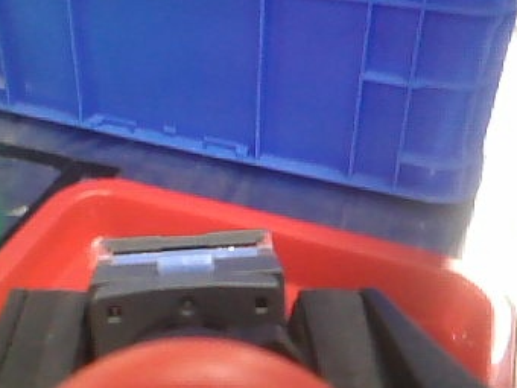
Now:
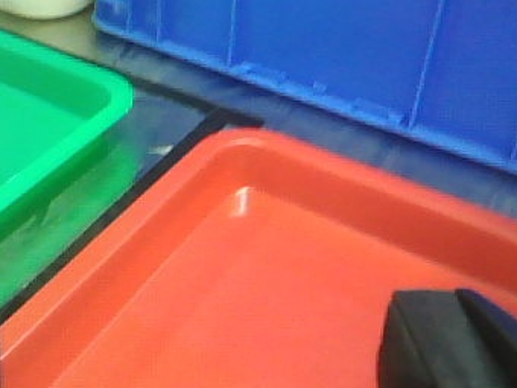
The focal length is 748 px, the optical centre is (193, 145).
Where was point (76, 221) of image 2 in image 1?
out of view
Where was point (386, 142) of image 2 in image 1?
[238, 173]
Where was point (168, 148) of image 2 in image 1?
[23, 208]
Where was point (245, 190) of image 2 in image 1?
[100, 240]
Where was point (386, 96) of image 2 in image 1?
[231, 131]
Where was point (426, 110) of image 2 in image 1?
[268, 139]
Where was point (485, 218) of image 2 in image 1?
[323, 235]
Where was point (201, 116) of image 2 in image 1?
[56, 172]
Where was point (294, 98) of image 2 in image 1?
[147, 143]
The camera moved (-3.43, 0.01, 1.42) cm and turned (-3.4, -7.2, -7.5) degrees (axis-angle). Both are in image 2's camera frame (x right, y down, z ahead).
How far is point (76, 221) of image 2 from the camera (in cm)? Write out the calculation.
Same point in image 1: out of view, so can't triangulate
Depth by eye ≈ 42.8 cm
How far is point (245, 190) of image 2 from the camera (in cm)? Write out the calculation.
Same point in image 1: (100, 240)
Lens distortion: small
With the camera's turn undone = (100, 240) rotated by (3.4, 7.2, 7.5) degrees = (186, 188)
Parallax in x = 186 − 245 = -59 px
Pixels from centre = 186 − 193 = -7 px
Depth = (focal length × move right − pixels from centre × move ahead) ÷ parallax = (748 × (-3.43) − (-7) × 1.42) ÷ (-59) = (-2565.64 − (-9.94)) ÷ (-59) = -2555.7 ÷ (-59) = 43.3 cm
